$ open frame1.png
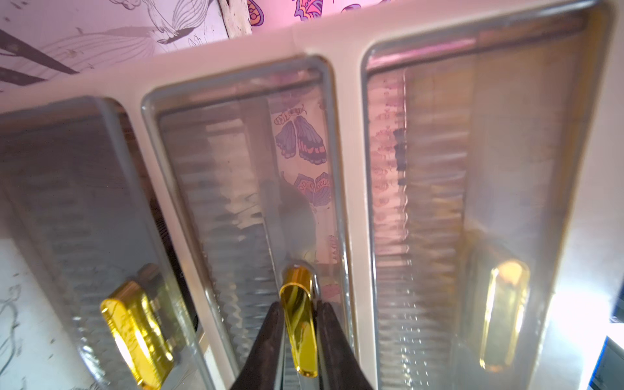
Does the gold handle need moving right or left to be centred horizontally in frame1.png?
Right
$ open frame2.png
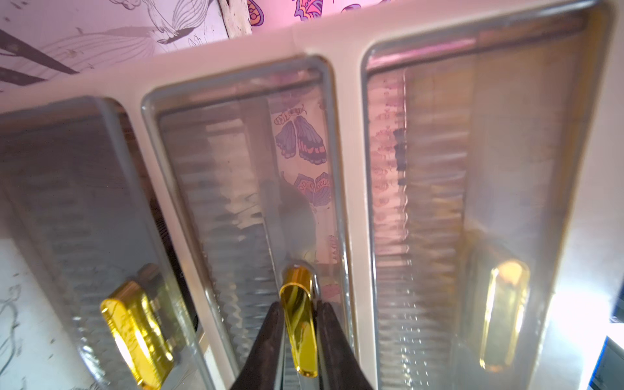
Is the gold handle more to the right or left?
Left
